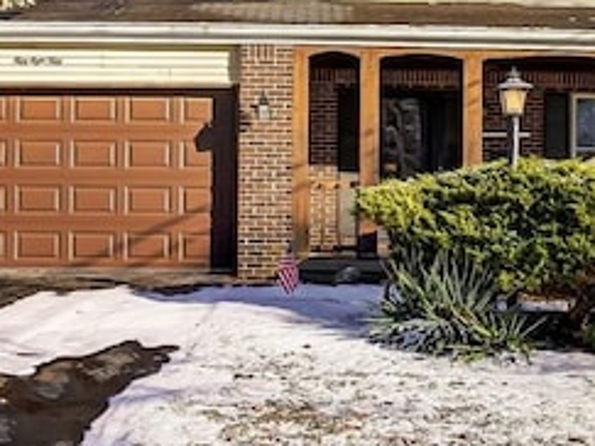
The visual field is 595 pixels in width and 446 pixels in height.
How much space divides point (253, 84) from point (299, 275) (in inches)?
91.3

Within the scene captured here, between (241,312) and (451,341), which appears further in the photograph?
(241,312)

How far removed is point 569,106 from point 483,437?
27.9ft

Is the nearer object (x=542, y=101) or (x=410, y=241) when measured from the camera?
(x=410, y=241)

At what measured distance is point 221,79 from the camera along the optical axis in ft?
32.9

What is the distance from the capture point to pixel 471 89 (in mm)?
9907

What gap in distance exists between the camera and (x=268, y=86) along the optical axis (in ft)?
32.0

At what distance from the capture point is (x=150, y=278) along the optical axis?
31.7ft

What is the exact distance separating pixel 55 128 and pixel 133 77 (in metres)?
1.17

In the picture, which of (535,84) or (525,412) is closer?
(525,412)

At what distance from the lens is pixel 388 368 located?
5.42 meters

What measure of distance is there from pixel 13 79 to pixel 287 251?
395 centimetres

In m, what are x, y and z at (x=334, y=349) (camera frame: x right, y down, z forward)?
(0.27, 0.91, 5.99)

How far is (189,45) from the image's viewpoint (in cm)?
997

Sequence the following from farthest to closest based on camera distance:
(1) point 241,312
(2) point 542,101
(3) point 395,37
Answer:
(2) point 542,101 → (3) point 395,37 → (1) point 241,312

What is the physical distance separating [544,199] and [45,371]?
356 cm

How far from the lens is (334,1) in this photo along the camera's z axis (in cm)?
1124

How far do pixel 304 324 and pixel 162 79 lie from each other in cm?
443

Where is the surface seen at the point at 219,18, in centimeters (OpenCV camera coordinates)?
(-95, -251, 1011)

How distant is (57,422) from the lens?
437 centimetres

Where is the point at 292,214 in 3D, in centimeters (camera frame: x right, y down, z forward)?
(-5, -11, 975)

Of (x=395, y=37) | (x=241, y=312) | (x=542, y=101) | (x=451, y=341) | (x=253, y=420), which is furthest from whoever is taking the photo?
(x=542, y=101)

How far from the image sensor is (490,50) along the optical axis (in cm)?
977
